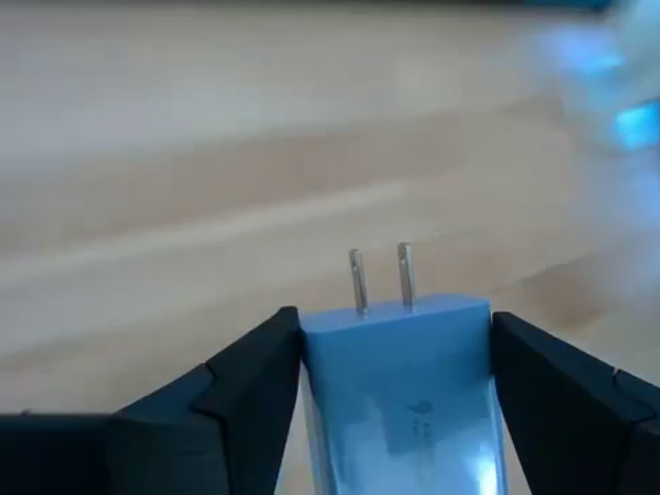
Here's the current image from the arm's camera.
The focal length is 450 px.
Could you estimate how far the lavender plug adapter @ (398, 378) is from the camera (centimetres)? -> I'd say 9.6 centimetres.
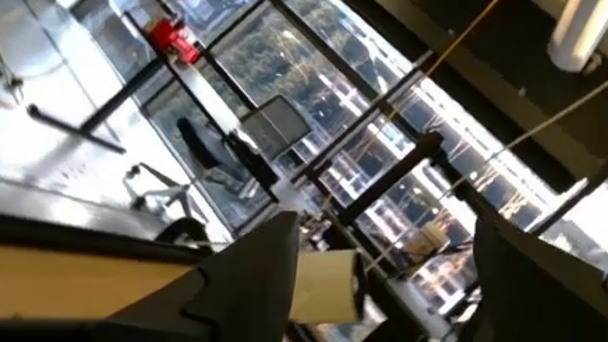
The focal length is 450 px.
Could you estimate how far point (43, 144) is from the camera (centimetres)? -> I'd say 257.2 centimetres.
